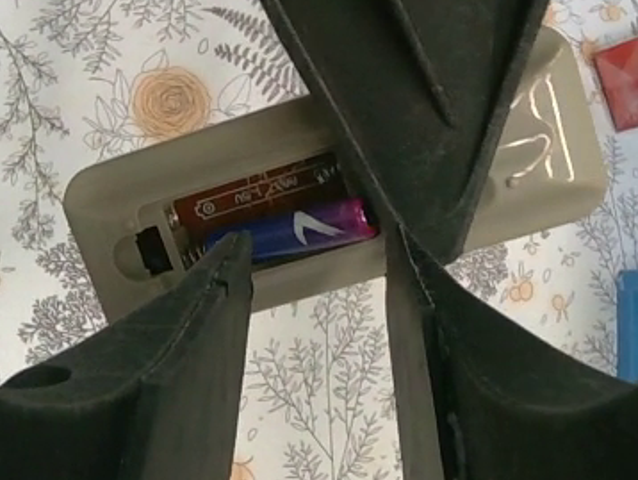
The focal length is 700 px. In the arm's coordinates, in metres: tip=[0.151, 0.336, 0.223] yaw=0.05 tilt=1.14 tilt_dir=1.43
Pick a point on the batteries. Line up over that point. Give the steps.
Batteries: at (273, 220)
Where the gripper would land: (293, 252)
Offset right in the image ≈ -0.004 m
Offset up in the image ≈ 0.007 m
Image right, in the arm's axes = (cos(yaw), sin(yaw)) = (cos(0.05), sin(0.05)) = (0.999, 0.050)
Image up, in the arm's axes = (-sin(yaw), cos(yaw)) = (-0.050, 0.999)
Move = offset right × image right + offset up × image up = -0.004 × (0.999, 0.050) + 0.007 × (-0.050, 0.999) = (-0.004, 0.007) m
New position = tip + move = (0.151, 0.336) + (-0.004, 0.007) = (0.147, 0.343) m
Length of the move = √((-0.004)² + 0.007²) = 0.008 m
Lined up before the move (within 0.02 m)? 0.008 < 0.02, so yes
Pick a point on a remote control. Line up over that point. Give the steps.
Remote control: at (539, 148)
Where the gripper would land: (293, 252)
Offset right in the image ≈ 0.049 m
Offset up in the image ≈ 0.023 m
Image right, in the arm's axes = (cos(yaw), sin(yaw)) = (cos(0.05), sin(0.05)) = (0.999, 0.050)
Image up, in the arm's axes = (-sin(yaw), cos(yaw)) = (-0.050, 0.999)
Move = offset right × image right + offset up × image up = 0.049 × (0.999, 0.050) + 0.023 × (-0.050, 0.999) = (0.048, 0.025) m
New position = tip + move = (0.151, 0.336) + (0.048, 0.025) = (0.199, 0.361) m
Length of the move = √(0.048² + 0.025²) = 0.054 m
Lined up before the move (within 0.02 m)? 0.054 ≥ 0.02, so no
